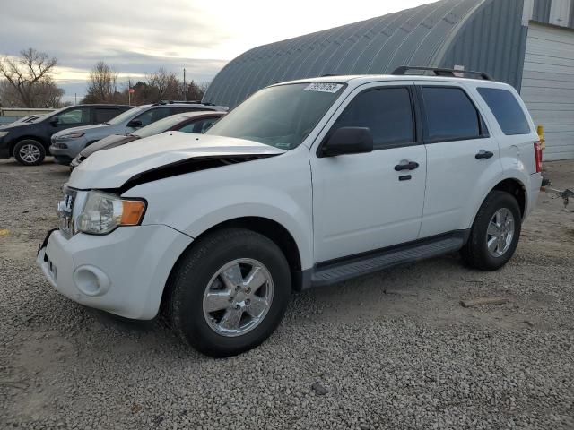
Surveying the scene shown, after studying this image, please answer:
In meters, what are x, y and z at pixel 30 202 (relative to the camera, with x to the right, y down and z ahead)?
(-4.30, -0.22, 8.05)

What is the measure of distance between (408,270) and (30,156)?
38.3ft

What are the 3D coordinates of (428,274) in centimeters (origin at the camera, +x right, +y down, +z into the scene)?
(142, 60, 482)

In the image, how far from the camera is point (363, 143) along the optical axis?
3268mm

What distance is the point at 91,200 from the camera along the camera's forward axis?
2.88m

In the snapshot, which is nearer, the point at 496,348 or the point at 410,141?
the point at 496,348

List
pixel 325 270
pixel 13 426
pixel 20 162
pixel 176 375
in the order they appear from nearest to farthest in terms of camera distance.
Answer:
pixel 13 426 → pixel 176 375 → pixel 325 270 → pixel 20 162

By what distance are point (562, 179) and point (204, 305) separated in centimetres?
1196

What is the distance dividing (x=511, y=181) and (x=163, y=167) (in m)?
3.62

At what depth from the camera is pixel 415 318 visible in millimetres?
3795

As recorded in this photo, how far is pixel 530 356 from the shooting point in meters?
3.22

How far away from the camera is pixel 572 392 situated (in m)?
2.81

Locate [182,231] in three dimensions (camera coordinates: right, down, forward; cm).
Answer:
(-61, 10, 279)

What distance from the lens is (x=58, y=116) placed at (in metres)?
13.1

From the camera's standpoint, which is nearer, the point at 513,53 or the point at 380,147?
the point at 380,147

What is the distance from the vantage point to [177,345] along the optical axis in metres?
3.30

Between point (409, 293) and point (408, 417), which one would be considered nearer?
point (408, 417)

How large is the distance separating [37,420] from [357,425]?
5.47ft

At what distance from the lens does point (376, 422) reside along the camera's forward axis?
2535 mm

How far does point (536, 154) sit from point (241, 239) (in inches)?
143

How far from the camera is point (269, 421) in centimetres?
254

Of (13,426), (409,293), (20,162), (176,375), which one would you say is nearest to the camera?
(13,426)

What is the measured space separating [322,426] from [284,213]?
1.31m
